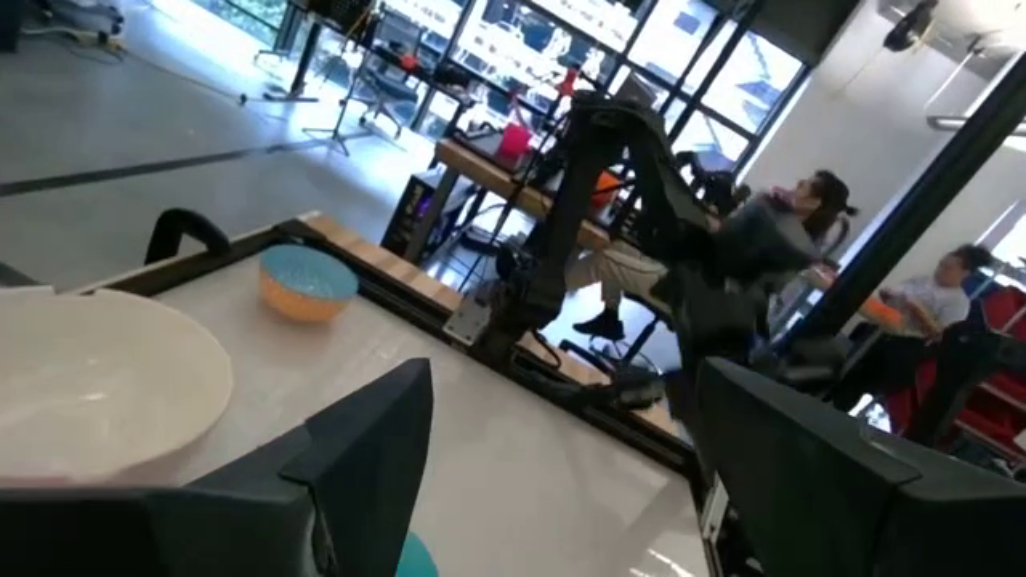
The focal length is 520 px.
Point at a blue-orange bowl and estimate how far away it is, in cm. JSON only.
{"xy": [308, 281], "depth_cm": 63.9}
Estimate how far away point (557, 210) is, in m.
0.705
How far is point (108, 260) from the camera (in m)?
1.581
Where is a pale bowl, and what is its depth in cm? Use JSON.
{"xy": [96, 385], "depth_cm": 37.6}
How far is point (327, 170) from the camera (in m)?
3.117
